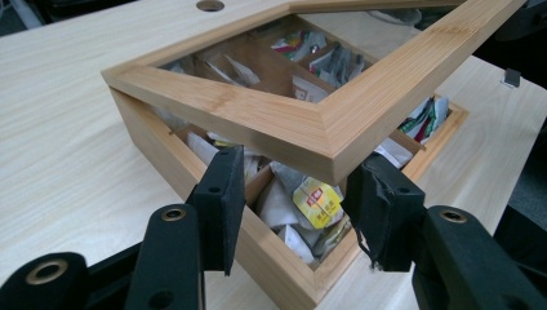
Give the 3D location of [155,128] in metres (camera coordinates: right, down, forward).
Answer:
(-0.088, -0.020, 0.208)

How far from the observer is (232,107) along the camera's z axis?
0.410 ft

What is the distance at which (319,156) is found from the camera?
0.271ft

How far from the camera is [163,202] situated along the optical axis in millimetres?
253

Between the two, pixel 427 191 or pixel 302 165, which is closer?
pixel 302 165

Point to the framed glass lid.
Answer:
(284, 127)

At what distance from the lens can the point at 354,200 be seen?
91 millimetres

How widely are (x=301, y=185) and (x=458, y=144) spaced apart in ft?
0.84

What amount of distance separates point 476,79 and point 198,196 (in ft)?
1.63

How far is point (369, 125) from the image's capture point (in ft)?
0.28

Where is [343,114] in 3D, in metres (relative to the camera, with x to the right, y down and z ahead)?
(0.023, -0.014, 0.093)

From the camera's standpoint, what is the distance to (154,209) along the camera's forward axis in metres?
0.25

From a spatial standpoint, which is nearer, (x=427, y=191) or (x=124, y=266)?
(x=124, y=266)

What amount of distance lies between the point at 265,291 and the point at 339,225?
80 millimetres

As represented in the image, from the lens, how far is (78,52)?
1.231 feet

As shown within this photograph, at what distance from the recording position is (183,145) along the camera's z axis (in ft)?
0.66

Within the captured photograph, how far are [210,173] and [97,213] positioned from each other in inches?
8.36

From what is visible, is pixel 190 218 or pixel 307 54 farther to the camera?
pixel 307 54
